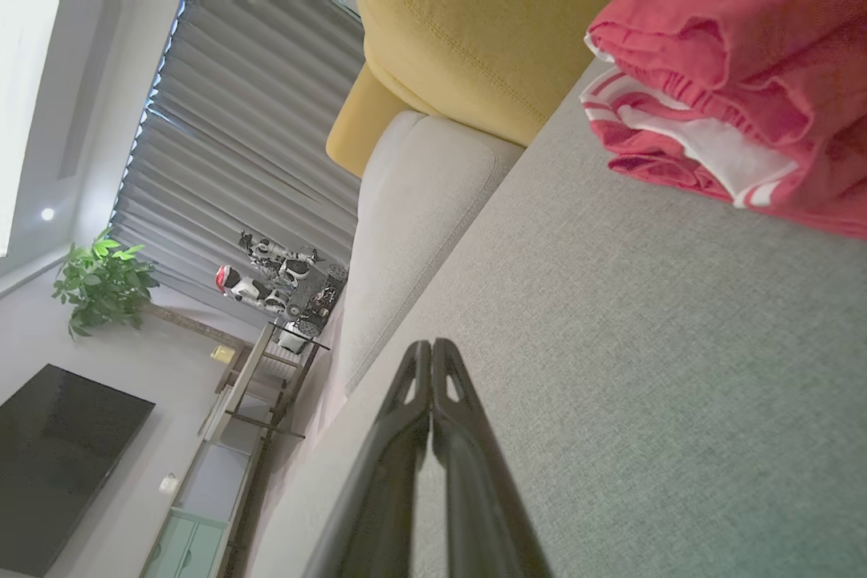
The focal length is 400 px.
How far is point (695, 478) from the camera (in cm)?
14.3
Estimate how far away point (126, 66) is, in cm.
306.5
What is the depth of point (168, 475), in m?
2.394
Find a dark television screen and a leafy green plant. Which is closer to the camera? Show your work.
Dark television screen: pixel (26, 465), depth ≈ 207.1 cm
Leafy green plant: pixel (101, 284), depth ≈ 303.0 cm
Compare the depths: 207.1 < 303.0
Closer to the camera: dark television screen
